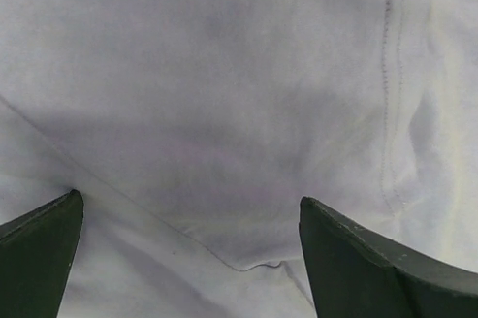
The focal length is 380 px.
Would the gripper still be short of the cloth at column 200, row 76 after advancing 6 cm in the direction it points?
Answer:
No
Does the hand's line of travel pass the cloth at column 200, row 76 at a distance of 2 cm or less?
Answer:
No
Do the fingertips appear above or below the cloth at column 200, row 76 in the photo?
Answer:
Below
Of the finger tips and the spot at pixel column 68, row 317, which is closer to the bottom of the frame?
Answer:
The spot at pixel column 68, row 317
